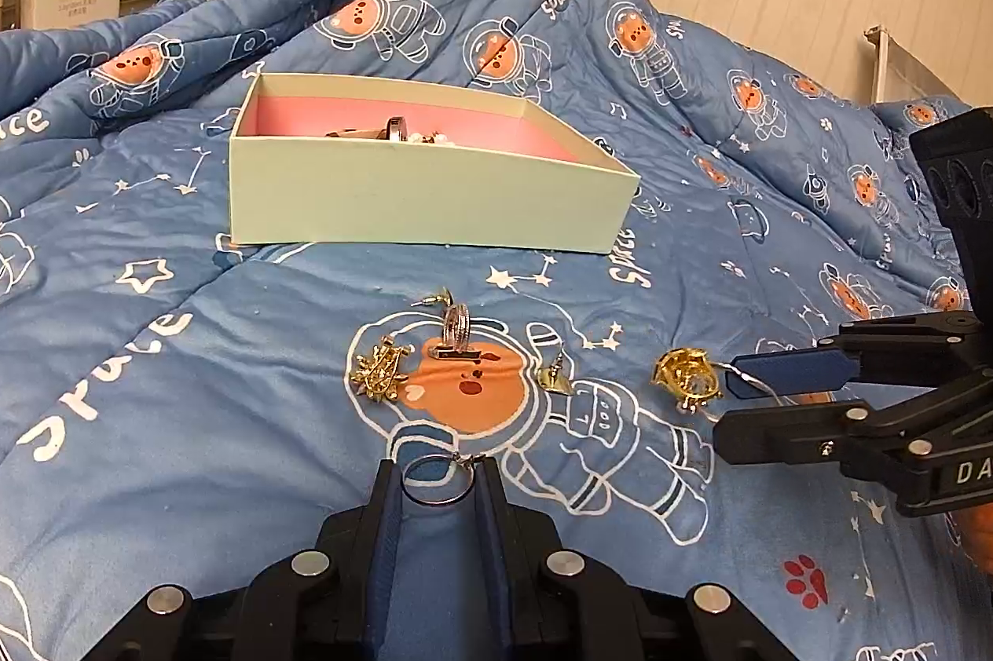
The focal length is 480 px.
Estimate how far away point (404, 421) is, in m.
0.140
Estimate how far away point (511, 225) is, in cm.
23.0
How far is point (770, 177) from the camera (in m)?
0.513
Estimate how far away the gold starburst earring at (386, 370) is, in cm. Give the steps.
True size ≈ 1.7 cm
Edge pixels: (355, 358), (405, 377)
Apparent size = √((405 − 355)² + (377 − 358)²) = 53 px
Distance = focal length × true size ÷ apparent size = 480 × 1.7 ÷ 53 = 15.4 cm
